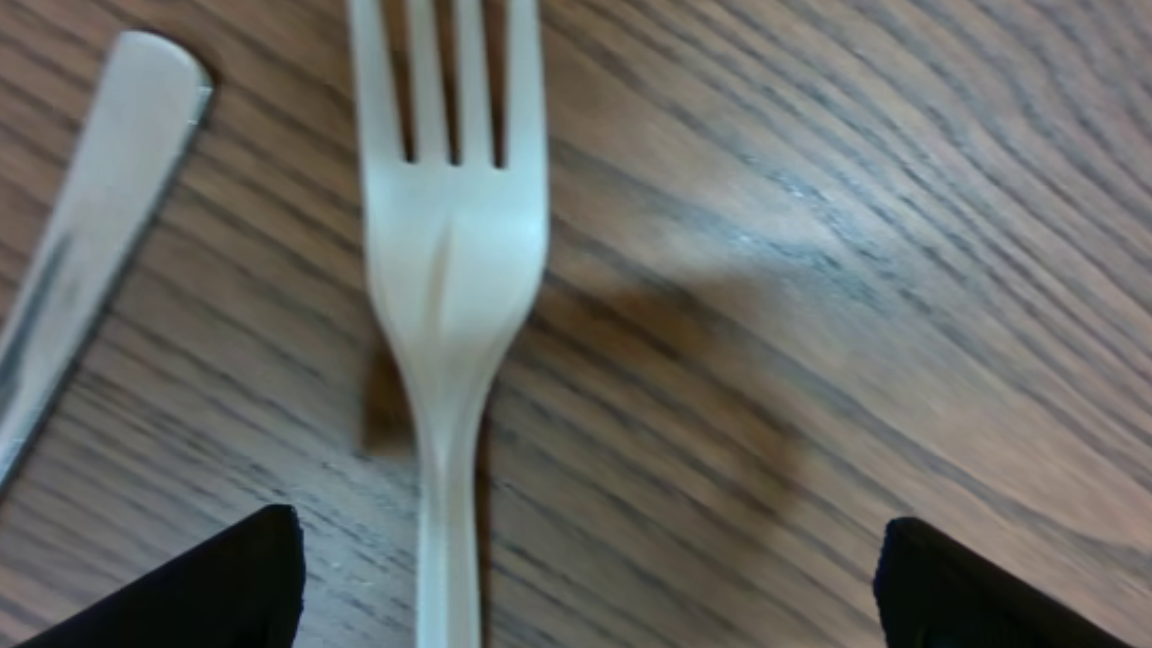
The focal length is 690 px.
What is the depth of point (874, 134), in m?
0.103
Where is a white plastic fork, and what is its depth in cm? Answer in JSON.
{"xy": [454, 214], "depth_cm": 10.3}
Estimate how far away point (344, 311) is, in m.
0.106
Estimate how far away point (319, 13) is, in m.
0.097
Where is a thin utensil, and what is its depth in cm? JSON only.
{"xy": [150, 102], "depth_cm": 9.8}
